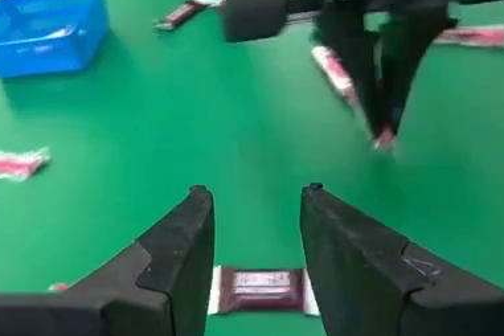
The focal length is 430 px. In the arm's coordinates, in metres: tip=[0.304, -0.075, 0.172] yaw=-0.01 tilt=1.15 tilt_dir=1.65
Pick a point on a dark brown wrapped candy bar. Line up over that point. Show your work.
Dark brown wrapped candy bar: pixel (258, 286)
Where the gripper would land: below the picture
Error right in the picture ≈ -0.021 m
Error up in the picture ≈ 0.058 m
Picture right, in the arm's axes = (cos(yaw), sin(yaw)) = (cos(-0.01), sin(-0.01)) = (1.000, -0.010)
Picture up, in the arm's axes = (-sin(yaw), cos(yaw)) = (0.010, 1.000)
Move = error right · picture right + error up · picture up = -0.021 · (1.000, -0.010) + 0.058 · (0.010, 1.000) = (-0.020, 0.058) m
Goal = tip + move = (0.304, -0.075) + (-0.020, 0.058) = (0.284, -0.017) m
Length of the move = √((-0.020)² + 0.058²) = 0.061 m
Lined up already (within 0.02 m)? 0.061 ≥ 0.02, so no
